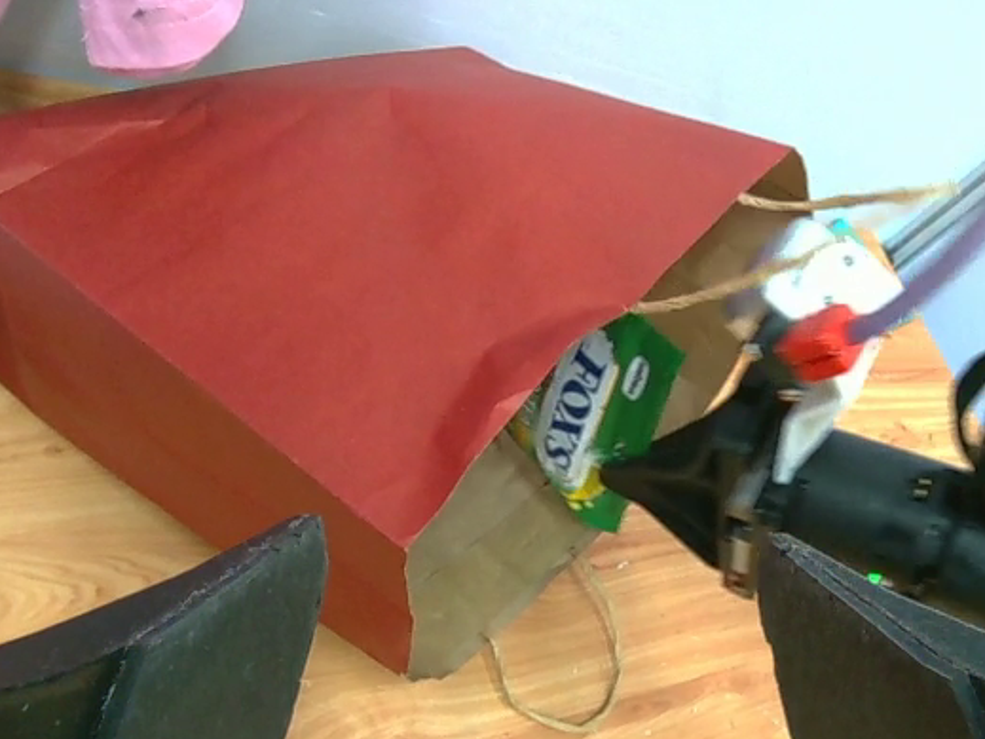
What sign is the paper bag at 287,289's horizontal offset from centre if leftward counts as positive, positive or negative? -> positive
If this photo were cut into a left photo and a right photo, which one, left or right, would the paper bag at 287,289 mostly fit into? -> left
